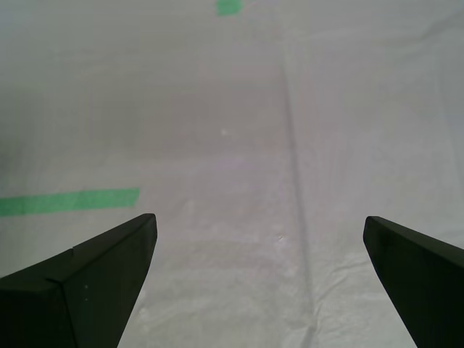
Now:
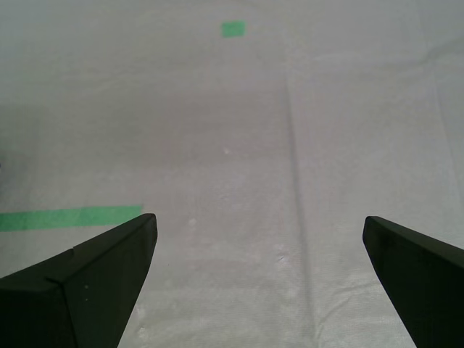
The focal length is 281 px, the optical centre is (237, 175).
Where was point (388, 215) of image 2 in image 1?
[386, 194]
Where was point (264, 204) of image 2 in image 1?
[262, 185]
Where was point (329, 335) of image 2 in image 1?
[327, 312]
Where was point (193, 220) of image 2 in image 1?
[192, 202]
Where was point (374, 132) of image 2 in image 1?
[372, 111]
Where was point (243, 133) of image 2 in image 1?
[241, 114]
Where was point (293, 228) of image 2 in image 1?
[291, 209]
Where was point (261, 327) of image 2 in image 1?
[260, 305]
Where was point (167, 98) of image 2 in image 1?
[163, 80]
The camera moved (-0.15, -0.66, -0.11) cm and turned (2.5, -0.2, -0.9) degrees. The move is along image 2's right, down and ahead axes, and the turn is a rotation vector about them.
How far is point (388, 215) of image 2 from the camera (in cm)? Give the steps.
In image 1: (386, 194)
Lens distortion: small
Corrected for the turn = (386, 194) rotated by (-2.5, 0.2, 0.9) degrees = (387, 209)
Shift in y = 209 - 215 = -6 px, too small to triangulate
Depth: about 28.5 cm
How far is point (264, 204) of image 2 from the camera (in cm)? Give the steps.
In image 1: (262, 185)
Lens distortion: small
Corrected for the turn = (262, 185) rotated by (-2.5, 0.2, 0.9) degrees = (263, 198)
Shift in y = 198 - 204 = -6 px, too small to triangulate
Depth: about 28.7 cm
